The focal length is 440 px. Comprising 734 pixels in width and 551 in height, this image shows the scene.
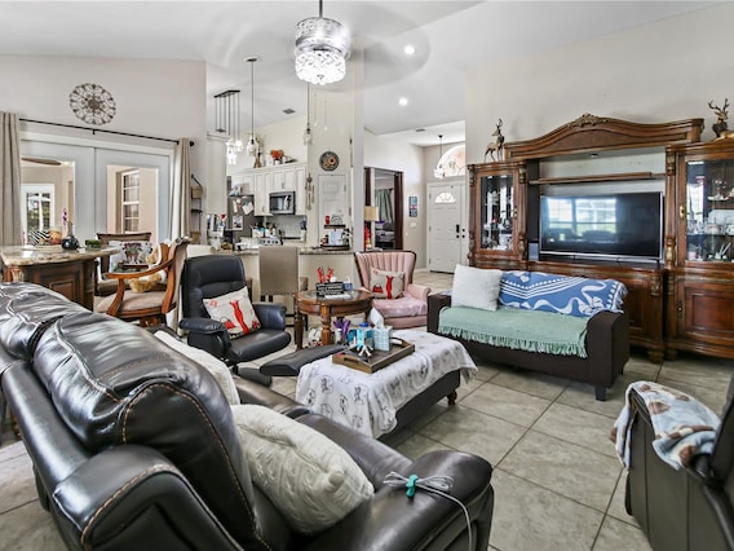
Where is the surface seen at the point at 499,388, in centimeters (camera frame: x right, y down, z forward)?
(101, 86, 335)

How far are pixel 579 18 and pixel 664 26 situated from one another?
814 millimetres

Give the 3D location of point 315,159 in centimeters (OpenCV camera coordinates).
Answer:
(-71, -160, 604)

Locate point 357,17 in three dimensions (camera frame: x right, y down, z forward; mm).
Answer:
(-102, -2663, 4519)

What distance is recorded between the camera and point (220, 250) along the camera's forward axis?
5294 millimetres

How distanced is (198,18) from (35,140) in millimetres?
2148

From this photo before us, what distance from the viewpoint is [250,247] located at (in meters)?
5.59

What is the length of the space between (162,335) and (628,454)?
2050 mm

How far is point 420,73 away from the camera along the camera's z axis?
20.0 feet

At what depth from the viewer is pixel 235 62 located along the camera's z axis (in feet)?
18.4

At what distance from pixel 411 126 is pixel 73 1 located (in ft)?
19.5

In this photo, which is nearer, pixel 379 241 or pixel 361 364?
pixel 361 364

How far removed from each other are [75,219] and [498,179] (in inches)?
190

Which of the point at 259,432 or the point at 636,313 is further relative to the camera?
the point at 636,313

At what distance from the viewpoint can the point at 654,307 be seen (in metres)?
3.96

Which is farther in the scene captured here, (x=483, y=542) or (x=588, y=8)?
(x=588, y=8)

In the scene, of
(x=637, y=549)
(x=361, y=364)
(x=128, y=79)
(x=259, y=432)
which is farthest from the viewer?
(x=128, y=79)

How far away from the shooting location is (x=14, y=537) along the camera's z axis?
1.76 m

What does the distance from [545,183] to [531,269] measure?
3.30ft

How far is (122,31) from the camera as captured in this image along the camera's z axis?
14.2ft

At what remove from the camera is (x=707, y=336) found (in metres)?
3.79

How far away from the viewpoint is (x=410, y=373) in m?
2.47

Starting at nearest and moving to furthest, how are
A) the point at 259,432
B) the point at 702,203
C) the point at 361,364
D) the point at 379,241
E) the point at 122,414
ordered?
the point at 122,414 < the point at 259,432 < the point at 361,364 < the point at 702,203 < the point at 379,241
